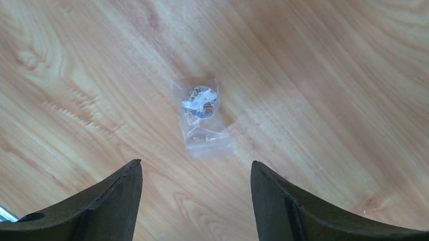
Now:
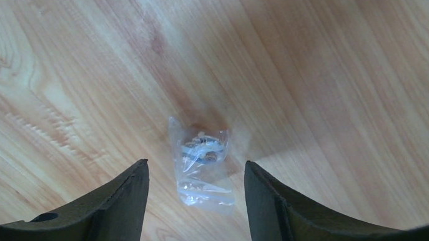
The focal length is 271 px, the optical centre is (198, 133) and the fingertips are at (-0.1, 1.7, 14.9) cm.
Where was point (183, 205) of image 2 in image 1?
[192, 162]
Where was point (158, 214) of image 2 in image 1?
[173, 177]
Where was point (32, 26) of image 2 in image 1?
[60, 24]
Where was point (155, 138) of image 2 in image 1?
[161, 102]
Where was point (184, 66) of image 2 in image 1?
[176, 35]
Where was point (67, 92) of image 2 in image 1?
[89, 74]
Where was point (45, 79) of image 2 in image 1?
[71, 66]
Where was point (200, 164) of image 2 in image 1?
[200, 118]
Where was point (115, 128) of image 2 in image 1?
[129, 99]
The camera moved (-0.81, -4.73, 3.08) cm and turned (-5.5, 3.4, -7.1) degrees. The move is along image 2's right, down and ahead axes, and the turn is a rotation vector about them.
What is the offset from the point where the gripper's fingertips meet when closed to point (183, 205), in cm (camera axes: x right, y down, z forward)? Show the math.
In image 1: (192, 162)
Lens distortion: small
Corrected for the turn = (192, 162) rotated by (5.5, -3.4, 7.1) degrees = (174, 134)
Disparity in y = 134 - 205 = -71 px
Pixels from centre = 134 - 133 = 1 px
Depth = (focal length * move down - pixels from centre * move ahead) / disparity = (271 * (-4.73) - 1 * 3.08) / (-71) = (-1281.83 - 3.08) / (-71) = -1284.91 / (-71) = 18.1 cm
Right of the camera = (x - centre x) * depth / focal length = (183 - 198) * 18.1 / 271 = -1.0 cm
Down from the camera = (y - centre y) * depth / focal length = (205 - 133) * 18.1 / 271 = 4.8 cm
Offset = (right, down, depth) - fingertips = (-1.0, 4.8, 18.1) - (-0.1, 1.7, 14.9) = (-0.9, 3.1, 3.2) cm
Would the fingertips close on that exact spot? no
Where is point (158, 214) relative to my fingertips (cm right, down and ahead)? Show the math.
In image 1: (173, 177)
Lens distortion: small
Corrected for the turn = (173, 177) rotated by (5.5, -3.4, 7.1) degrees = (153, 147)
Disparity in y = 147 - 214 = -67 px
Pixels from centre = 147 - 133 = 14 px
Depth = (focal length * move down - pixels from centre * move ahead) / disparity = (271 * (-4.73) - 14 * 3.08) / (-67) = (-1281.83 - 43.12) / (-67) = -1324.95 / (-67) = 19.8 cm
Right of the camera = (x - centre x) * depth / focal length = (158 - 198) * 19.8 / 271 = -2.9 cm
Down from the camera = (y - centre y) * depth / focal length = (214 - 133) * 19.8 / 271 = 5.9 cm
Offset = (right, down, depth) - fingertips = (-2.9, 5.9, 19.8) - (-0.1, 1.7, 14.9) = (-2.8, 4.2, 4.9) cm
Would the fingertips close on that exact spot? no
